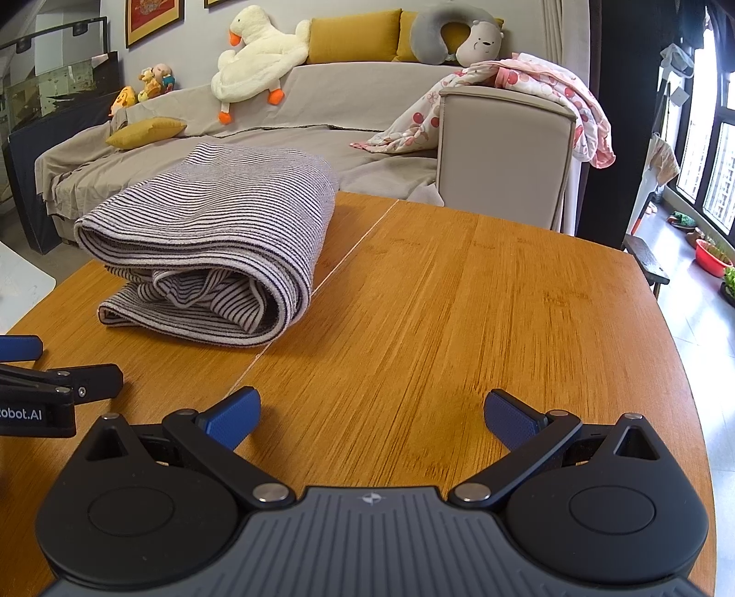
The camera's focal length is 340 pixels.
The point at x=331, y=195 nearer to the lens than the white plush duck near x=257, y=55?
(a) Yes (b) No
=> a
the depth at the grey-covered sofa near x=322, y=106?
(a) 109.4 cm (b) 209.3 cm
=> a
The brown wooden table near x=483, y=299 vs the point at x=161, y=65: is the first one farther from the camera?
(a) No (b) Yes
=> a
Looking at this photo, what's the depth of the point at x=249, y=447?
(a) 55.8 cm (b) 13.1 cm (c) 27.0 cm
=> b
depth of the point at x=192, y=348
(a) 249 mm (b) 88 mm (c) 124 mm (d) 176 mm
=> d
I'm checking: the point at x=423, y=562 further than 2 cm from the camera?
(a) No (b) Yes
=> b
